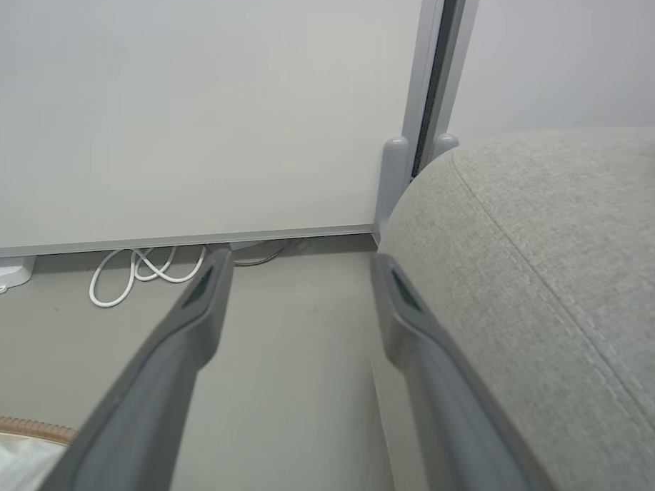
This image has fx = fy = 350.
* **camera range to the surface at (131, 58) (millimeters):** 417
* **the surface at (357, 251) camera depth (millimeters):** 704
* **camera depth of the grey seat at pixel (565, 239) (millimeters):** 176
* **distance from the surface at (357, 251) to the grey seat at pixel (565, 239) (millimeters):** 532
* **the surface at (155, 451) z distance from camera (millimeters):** 59
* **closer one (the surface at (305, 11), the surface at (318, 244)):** surface at (305, 11)
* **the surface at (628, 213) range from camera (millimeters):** 176
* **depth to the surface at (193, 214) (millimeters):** 571
